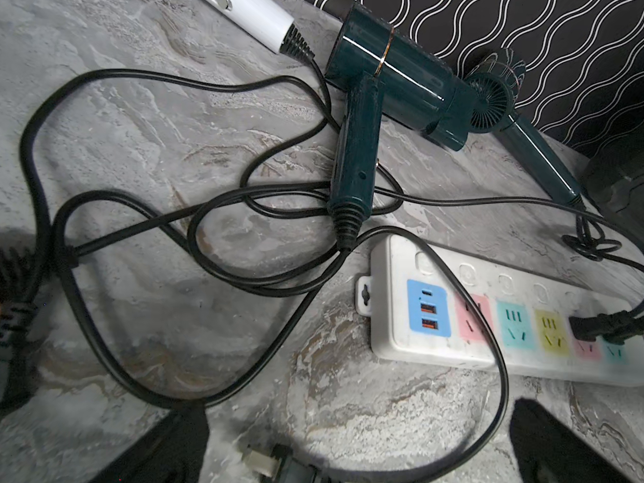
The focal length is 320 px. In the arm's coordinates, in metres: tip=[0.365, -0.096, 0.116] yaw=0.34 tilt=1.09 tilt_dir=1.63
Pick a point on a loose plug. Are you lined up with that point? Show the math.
Loose plug: pixel (287, 475)
Where the gripper would land if it went straight down: (270, 432)
Gap right in the picture ≈ 0.003 m
Gap up in the picture ≈ -0.017 m
Picture right, in the arm's axes = (cos(yaw), sin(yaw)) = (cos(0.34), sin(0.34)) = (0.943, 0.333)
Picture up, in the arm's axes = (-sin(yaw), cos(yaw)) = (-0.333, 0.943)
Move = gap right × picture right + gap up × picture up = 0.003 × (0.943, 0.333) + (-0.017) × (-0.333, 0.943) = (0.008, -0.015) m
New position = tip + move = (0.365, -0.096) + (0.008, -0.015) = (0.373, -0.111) m
Length of the move = √(0.008² + (-0.015)²) = 0.017 m
Lined up (within 0.02 m)? 0.017 < 0.02, so yes
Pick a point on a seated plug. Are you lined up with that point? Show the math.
Seated plug: pixel (599, 325)
Where the gripper would land if it went straight down: (270, 432)
Gap right in the picture ≈ 0.263 m
Gap up in the picture ≈ 0.077 m
Picture right, in the arm's axes = (cos(yaw), sin(yaw)) = (cos(0.34), sin(0.34)) = (0.943, 0.333)
Picture up, in the arm's axes = (-sin(yaw), cos(yaw)) = (-0.333, 0.943)
Move = gap right × picture right + gap up × picture up = 0.263 × (0.943, 0.333) + 0.077 × (-0.333, 0.943) = (0.222, 0.160) m
New position = tip + move = (0.365, -0.096) + (0.222, 0.160) = (0.587, 0.064) m
Length of the move = √(0.222² + 0.160²) = 0.274 m
Lined up (within 0.02 m)? 0.274 ≥ 0.02, so no
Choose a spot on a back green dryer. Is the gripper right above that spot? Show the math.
Back green dryer: pixel (537, 157)
Where the gripper would land if it went straight down: (270, 432)
Gap right in the picture ≈ 0.278 m
Gap up in the picture ≈ 0.277 m
Picture right, in the arm's axes = (cos(yaw), sin(yaw)) = (cos(0.34), sin(0.34)) = (0.943, 0.333)
Picture up, in the arm's axes = (-sin(yaw), cos(yaw)) = (-0.333, 0.943)
Move = gap right × picture right + gap up × picture up = 0.278 × (0.943, 0.333) + 0.277 × (-0.333, 0.943) = (0.170, 0.354) m
New position = tip + move = (0.365, -0.096) + (0.170, 0.354) = (0.535, 0.258) m
Length of the move = √(0.170² + 0.354²) = 0.393 m
Lined up (within 0.02 m)? 0.393 ≥ 0.02, so no
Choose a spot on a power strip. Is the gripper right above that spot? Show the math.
Power strip: pixel (506, 313)
Where the gripper would land if it went straight down: (270, 432)
Gap right in the picture ≈ 0.166 m
Gap up in the picture ≈ 0.077 m
Picture right, in the arm's axes = (cos(yaw), sin(yaw)) = (cos(0.34), sin(0.34)) = (0.943, 0.333)
Picture up, in the arm's axes = (-sin(yaw), cos(yaw)) = (-0.333, 0.943)
Move = gap right × picture right + gap up × picture up = 0.166 × (0.943, 0.333) + 0.077 × (-0.333, 0.943) = (0.131, 0.128) m
New position = tip + move = (0.365, -0.096) + (0.131, 0.128) = (0.496, 0.032) m
Length of the move = √(0.131² + 0.128²) = 0.183 m
Lined up (within 0.02 m)? 0.183 ≥ 0.02, so no
